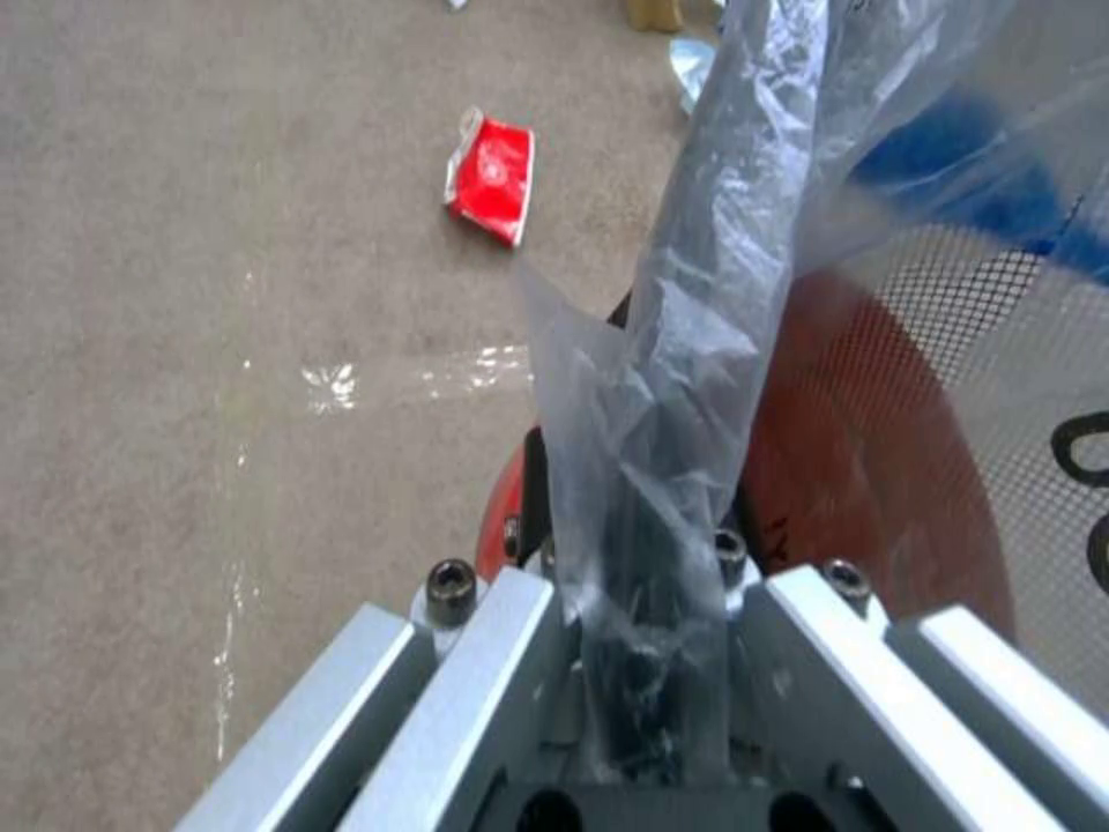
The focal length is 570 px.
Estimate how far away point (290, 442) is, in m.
0.53
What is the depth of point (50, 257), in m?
0.57
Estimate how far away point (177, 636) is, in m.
0.45
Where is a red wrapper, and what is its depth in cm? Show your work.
Position in the image: (491, 175)
Endpoints: (448, 164), (531, 190)
Size in the image = √((531 - 448)² + (190 - 164)²) = 87 px
Real size ≈ 10.3 cm
Distance from the camera = focal length × real size / size in the image = 570 × 10.3 / 87 = 67.5 cm
